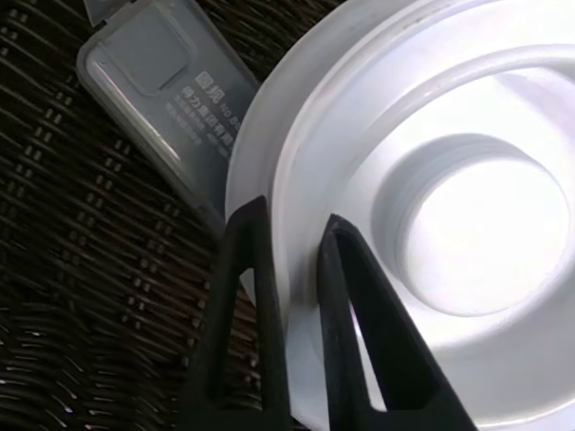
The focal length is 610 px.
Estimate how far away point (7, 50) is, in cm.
16.8
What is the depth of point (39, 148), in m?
0.170
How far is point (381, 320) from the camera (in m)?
0.127
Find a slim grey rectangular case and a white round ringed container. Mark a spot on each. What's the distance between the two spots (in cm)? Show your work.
Slim grey rectangular case: at (173, 79), depth ≈ 15.9 cm
White round ringed container: at (534, 202), depth ≈ 16.2 cm
Offset in the image plane ≈ 10.1 cm
Depth offset = 16.2 - 15.9 = 0.3 cm
Total distance = √(offset in the image plane² + depth offset²) = √(10.1² + 0.3²) = 10.1 cm
